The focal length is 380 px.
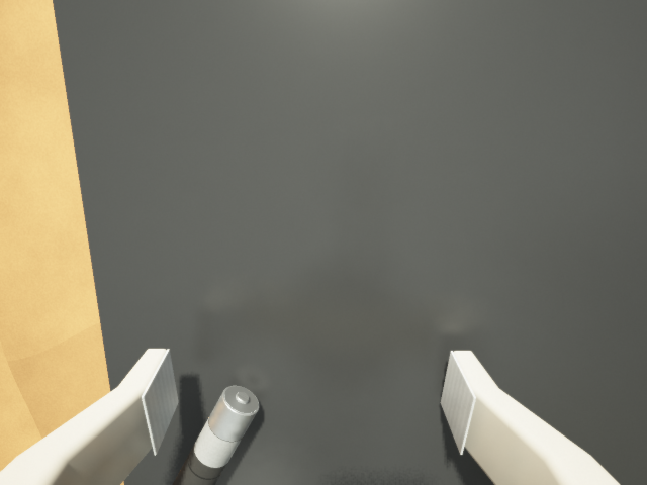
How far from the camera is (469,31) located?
0.114 m

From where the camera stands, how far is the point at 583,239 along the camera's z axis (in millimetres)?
121

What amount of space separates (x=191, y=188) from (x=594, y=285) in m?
0.139

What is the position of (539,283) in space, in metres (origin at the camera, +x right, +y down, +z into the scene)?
(0.072, 0.014, 0.125)

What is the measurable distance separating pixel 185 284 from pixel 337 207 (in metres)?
0.062

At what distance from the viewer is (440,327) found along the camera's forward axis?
5.16 inches

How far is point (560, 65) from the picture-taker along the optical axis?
113 mm

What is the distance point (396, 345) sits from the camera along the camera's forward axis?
13.4 cm

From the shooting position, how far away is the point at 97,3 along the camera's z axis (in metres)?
0.124

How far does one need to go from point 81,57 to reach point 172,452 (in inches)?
5.90

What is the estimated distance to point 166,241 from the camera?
136 millimetres

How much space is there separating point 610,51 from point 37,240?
0.202m

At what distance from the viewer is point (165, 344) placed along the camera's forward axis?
5.63 inches

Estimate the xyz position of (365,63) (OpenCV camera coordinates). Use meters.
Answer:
(0.013, -0.056, 0.119)
